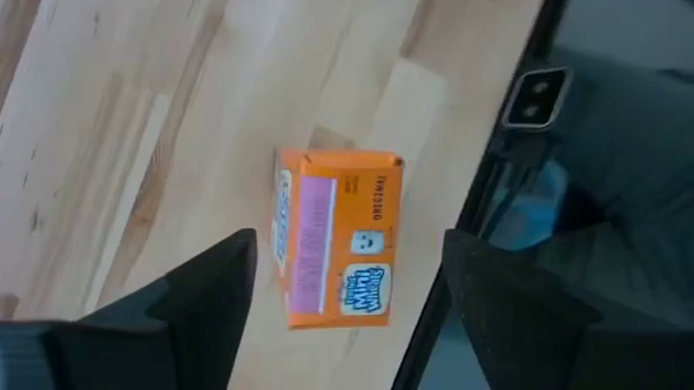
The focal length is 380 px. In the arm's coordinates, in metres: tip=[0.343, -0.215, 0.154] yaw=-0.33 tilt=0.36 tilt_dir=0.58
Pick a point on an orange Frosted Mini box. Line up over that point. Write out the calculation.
Orange Frosted Mini box: pixel (337, 195)
Where the gripper would land: (323, 224)
Offset right in the picture ≈ 0.006 m
Offset up in the picture ≈ 0.011 m
Picture right, in the arm's axes = (cos(yaw), sin(yaw)) = (cos(-0.33), sin(-0.33)) = (0.946, -0.324)
Picture up, in the arm's axes = (-sin(yaw), cos(yaw)) = (0.324, 0.946)
Move = offset right · picture right + offset up · picture up = 0.006 · (0.946, -0.324) + 0.011 · (0.324, 0.946) = (0.009, 0.008) m
Goal = tip + move = (0.343, -0.215) + (0.009, 0.008) = (0.352, -0.207) m
Distance to move = √(0.009² + 0.008²) = 0.012 m
Lined up already (within 0.02 m)? 0.012 < 0.02, so yes
